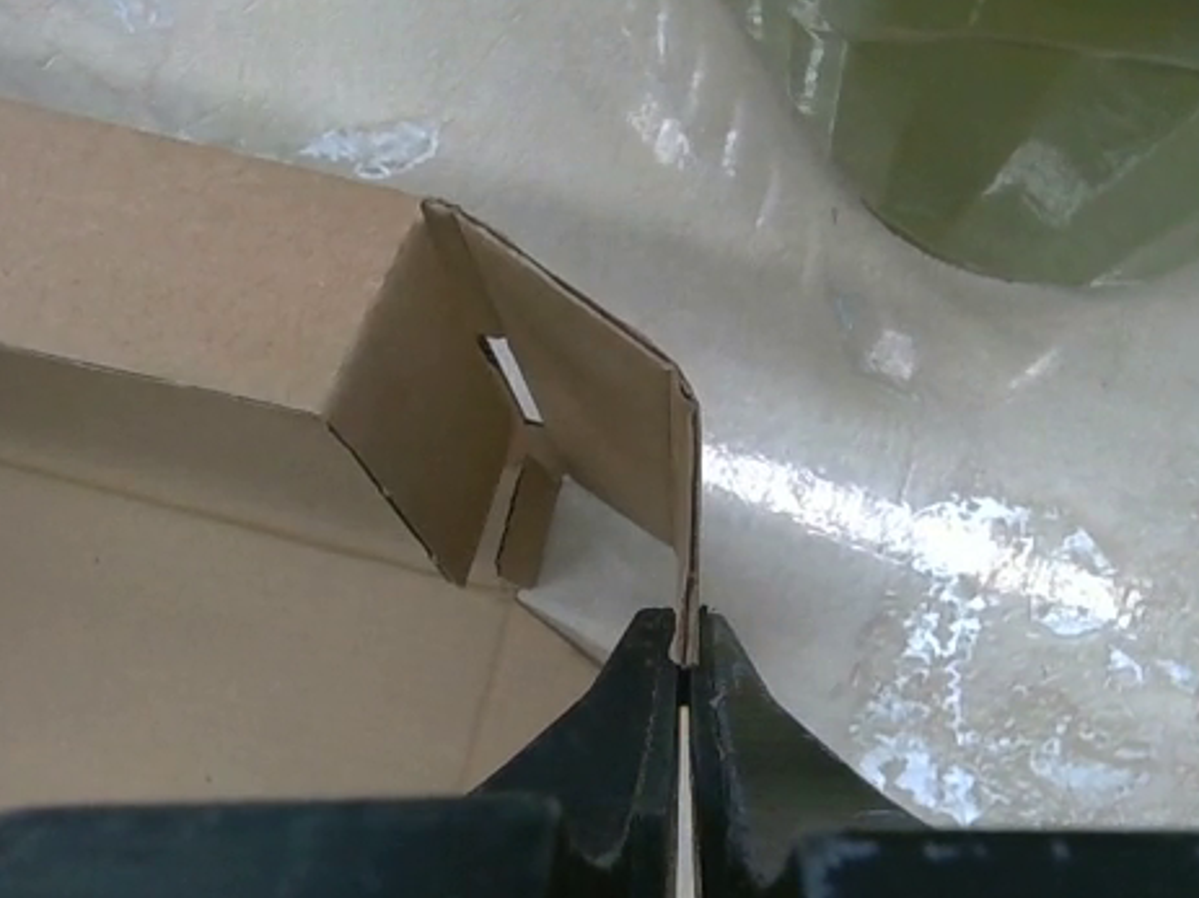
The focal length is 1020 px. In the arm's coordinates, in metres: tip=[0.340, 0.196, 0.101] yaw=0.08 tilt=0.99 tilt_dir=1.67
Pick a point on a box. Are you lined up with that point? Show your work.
Box: pixel (216, 430)
Where the gripper would land if lowered straight down: (698, 632)
Offset right in the image ≈ -0.109 m
Offset up in the image ≈ 0.045 m
Image right, in the arm's axes = (cos(yaw), sin(yaw)) = (cos(0.08), sin(0.08)) = (0.997, 0.080)
Image up, in the arm's axes = (-sin(yaw), cos(yaw)) = (-0.080, 0.997)
Move = offset right · image right + offset up · image up = -0.109 · (0.997, 0.080) + 0.045 · (-0.080, 0.997) = (-0.112, 0.036) m
Target = tip + move = (0.340, 0.196) + (-0.112, 0.036) = (0.228, 0.232) m
Length of the move = √((-0.112)² + 0.036²) = 0.118 m
Lined up (within 0.02 m)? 0.118 ≥ 0.02, so no
